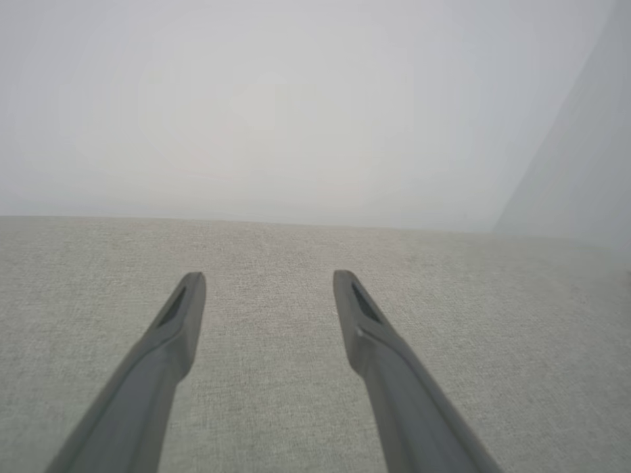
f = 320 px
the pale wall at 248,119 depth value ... 0.498 metres
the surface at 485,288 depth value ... 0.339 metres
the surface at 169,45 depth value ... 0.409 metres
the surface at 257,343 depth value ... 0.236 metres
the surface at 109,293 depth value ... 0.252 metres
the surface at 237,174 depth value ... 0.537 metres
